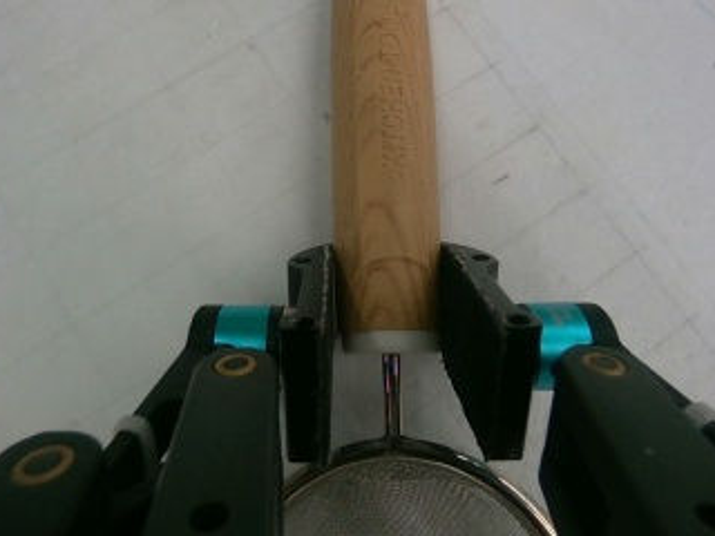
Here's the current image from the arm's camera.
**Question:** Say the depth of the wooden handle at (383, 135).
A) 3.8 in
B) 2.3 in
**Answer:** A)

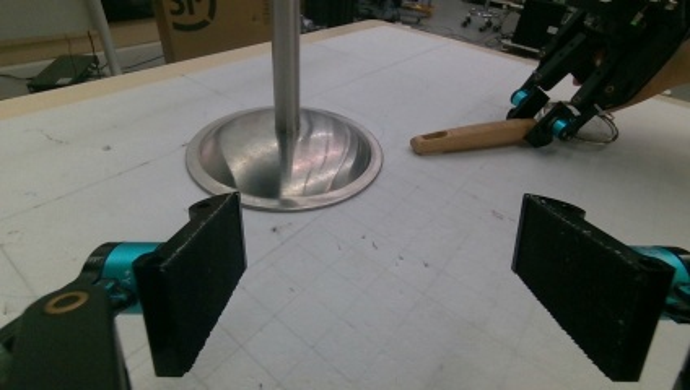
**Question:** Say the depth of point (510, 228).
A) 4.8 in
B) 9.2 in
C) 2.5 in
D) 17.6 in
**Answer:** B)

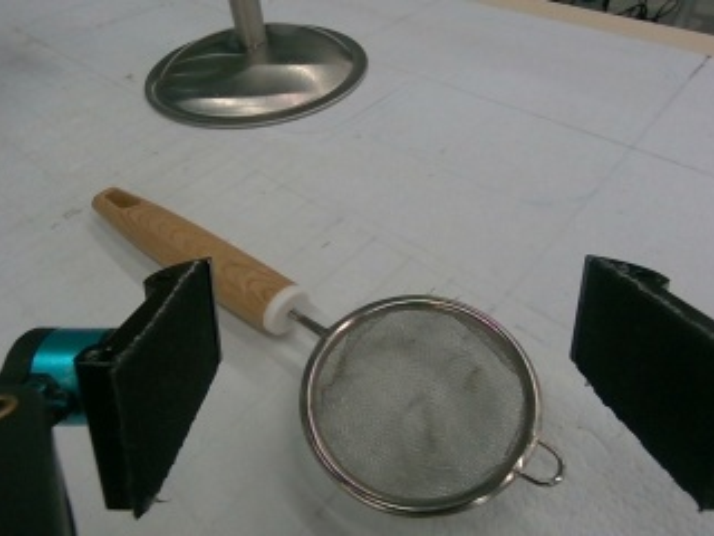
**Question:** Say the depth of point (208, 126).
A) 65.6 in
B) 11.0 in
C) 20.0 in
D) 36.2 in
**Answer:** B)

